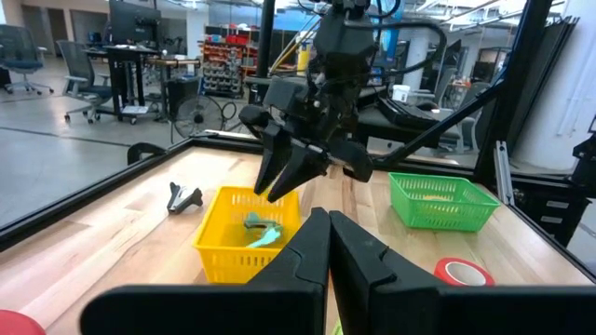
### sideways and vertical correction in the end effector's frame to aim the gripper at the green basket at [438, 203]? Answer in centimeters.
20.9 cm right, 15.9 cm down

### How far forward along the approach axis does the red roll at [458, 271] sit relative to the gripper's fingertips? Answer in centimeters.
roughly 21.2 cm

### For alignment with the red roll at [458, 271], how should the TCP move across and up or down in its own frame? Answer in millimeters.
186 mm right, 190 mm down

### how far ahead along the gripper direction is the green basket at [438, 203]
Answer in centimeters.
roughly 33.9 cm

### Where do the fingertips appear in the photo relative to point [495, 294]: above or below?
above

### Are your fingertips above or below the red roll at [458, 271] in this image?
above

